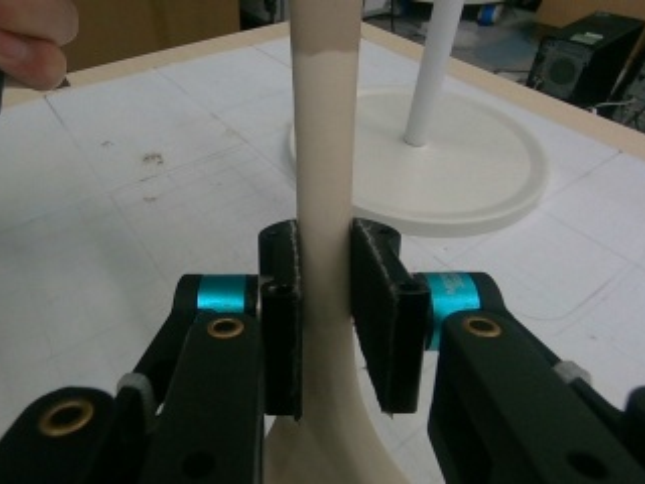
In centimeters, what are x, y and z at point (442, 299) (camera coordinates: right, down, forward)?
(2.1, 1.0, 8.1)

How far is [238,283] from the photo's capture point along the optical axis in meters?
0.083

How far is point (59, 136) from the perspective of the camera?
37.4 cm

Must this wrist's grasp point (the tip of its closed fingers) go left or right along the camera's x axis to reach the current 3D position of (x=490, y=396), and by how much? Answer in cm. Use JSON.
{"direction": "right", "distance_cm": 2.3}

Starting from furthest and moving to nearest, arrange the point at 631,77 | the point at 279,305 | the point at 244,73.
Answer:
the point at 631,77 → the point at 244,73 → the point at 279,305

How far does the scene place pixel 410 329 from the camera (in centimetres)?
7.9

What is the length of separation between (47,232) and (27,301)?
0.061 metres

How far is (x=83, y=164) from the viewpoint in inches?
13.60

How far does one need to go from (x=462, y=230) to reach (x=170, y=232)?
19.8 centimetres

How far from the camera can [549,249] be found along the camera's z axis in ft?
0.994

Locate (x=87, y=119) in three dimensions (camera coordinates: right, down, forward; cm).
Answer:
(-22.5, -11.7, 39.8)

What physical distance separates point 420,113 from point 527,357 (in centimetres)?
31.2

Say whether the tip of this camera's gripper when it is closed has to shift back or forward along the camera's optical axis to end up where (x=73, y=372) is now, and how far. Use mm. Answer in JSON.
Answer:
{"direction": "forward", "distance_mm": 101}

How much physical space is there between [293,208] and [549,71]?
156.2 cm

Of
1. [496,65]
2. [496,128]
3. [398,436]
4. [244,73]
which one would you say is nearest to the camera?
[398,436]

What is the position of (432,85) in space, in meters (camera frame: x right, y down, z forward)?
(0.080, -0.116, 0.333)

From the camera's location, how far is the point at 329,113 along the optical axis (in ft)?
0.304

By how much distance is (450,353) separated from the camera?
0.069m

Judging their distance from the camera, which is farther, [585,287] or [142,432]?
[585,287]

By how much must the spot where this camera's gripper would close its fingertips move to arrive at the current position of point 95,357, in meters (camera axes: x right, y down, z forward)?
(-0.117, 0.055, 0.107)

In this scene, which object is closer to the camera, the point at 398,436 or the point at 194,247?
the point at 398,436

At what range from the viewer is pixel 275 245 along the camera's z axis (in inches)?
3.80

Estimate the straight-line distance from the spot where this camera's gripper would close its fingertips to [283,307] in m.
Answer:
0.036

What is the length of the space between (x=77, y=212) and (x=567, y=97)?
1650 millimetres

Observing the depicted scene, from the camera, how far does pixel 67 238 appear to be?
282 millimetres

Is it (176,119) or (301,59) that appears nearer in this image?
(301,59)
